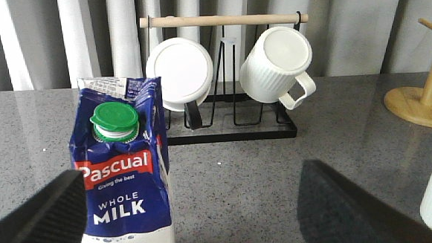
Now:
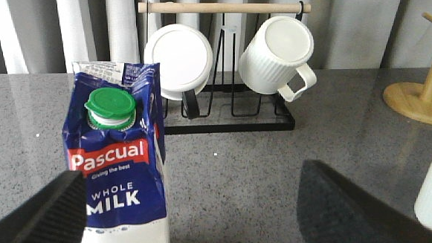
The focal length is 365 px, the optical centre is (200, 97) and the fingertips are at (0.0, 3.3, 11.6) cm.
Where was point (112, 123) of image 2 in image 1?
[116, 136]
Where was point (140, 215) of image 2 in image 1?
[145, 224]
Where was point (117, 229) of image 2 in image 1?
[124, 238]
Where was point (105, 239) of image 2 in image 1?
out of view
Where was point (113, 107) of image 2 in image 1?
[117, 120]
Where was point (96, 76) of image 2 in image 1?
[100, 92]
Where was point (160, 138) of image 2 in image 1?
[164, 149]
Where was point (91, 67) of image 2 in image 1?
[96, 82]
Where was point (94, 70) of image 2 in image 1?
[98, 86]
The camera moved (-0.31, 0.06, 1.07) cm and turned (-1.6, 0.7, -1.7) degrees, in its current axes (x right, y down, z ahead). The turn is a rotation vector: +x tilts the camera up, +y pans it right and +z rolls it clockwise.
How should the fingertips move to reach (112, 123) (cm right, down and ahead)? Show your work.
Same point in image 1: (116, 136)
Lens distortion: small
With the camera's turn undone = (116, 136) rotated by (1.6, -0.7, 1.7) degrees = (111, 123)
Shift in x = 111 - 112 = -1 px, too small to triangulate
Estimated depth ≈ 23.6 cm
Right of the camera = (x - centre x) * depth / focal length = (112 - 200) * 23.6 / 365 = -5.7 cm
Down from the camera = (y - centre y) * depth / focal length = (123 - 97) * 23.6 / 365 = 1.7 cm
Offset = (right, down, depth) - fingertips = (-5.7, 1.7, 23.6) - (0.0, 3.3, 11.6) = (-5.7, -1.6, 12.0) cm
If I closed now, would that point be between the fingertips? no
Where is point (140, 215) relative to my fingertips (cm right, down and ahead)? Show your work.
Same point in image 1: (145, 224)
Lens distortion: small
With the camera's turn undone = (145, 224) rotated by (1.6, -0.7, 1.7) degrees = (137, 211)
Shift in y = 211 - 215 = -4 px, too small to triangulate
Estimated depth ≈ 26.0 cm
Right of the camera = (x - centre x) * depth / focal length = (140 - 200) * 26.0 / 365 = -4.3 cm
Down from the camera = (y - centre y) * depth / focal length = (215 - 97) * 26.0 / 365 = 8.4 cm
Offset = (right, down, depth) - fingertips = (-4.3, 8.4, 26.0) - (0.0, 3.3, 11.6) = (-4.3, 5.1, 14.4) cm
If I closed now, would that point be between the fingertips? no
